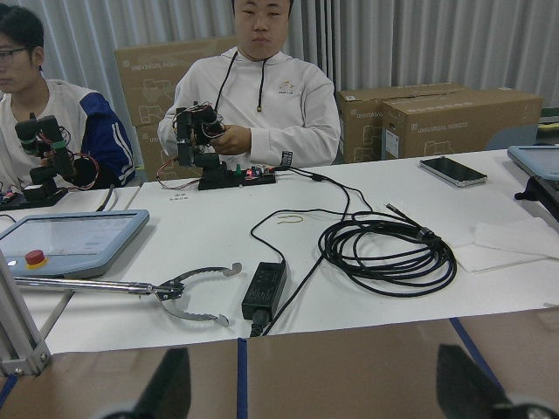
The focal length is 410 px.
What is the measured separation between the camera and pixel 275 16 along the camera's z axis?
1209 millimetres

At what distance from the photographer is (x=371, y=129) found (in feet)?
9.476

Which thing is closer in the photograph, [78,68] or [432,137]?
[432,137]

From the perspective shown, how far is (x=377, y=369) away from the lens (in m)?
0.401

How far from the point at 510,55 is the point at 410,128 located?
4.532 ft

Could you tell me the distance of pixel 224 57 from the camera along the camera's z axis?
133.2 cm

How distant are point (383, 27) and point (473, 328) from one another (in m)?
2.993

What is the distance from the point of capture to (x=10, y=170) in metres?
1.283

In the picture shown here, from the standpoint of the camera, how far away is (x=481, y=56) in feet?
10.192

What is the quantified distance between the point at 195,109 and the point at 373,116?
204.7 centimetres

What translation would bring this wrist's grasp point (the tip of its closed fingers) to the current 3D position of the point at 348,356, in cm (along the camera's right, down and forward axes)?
(5.8, 9.4, 25.9)

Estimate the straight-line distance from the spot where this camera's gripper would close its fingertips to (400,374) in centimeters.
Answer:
27.6

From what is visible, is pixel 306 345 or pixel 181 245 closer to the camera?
pixel 306 345

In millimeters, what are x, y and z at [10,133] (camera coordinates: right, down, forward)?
(-840, -238, 1255)

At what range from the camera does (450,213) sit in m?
0.814

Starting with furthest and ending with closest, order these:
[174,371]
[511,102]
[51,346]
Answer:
[511,102] > [51,346] > [174,371]

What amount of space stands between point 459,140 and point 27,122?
91.60 inches

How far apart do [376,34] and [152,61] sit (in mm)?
1619

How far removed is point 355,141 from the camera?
9.641 feet

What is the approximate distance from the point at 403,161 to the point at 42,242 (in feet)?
2.827

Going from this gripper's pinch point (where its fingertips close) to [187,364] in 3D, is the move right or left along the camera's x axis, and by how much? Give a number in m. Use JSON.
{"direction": "left", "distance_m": 0.045}

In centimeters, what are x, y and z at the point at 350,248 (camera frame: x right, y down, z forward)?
(12.3, 6.9, 72.3)

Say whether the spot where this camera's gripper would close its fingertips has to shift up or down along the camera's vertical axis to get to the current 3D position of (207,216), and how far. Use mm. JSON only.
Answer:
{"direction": "up", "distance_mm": 42}

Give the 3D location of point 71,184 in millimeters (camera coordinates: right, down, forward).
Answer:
(-567, -67, 1096)

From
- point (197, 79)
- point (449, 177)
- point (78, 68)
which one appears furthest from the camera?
point (78, 68)

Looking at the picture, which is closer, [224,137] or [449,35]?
[224,137]

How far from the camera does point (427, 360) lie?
407 mm
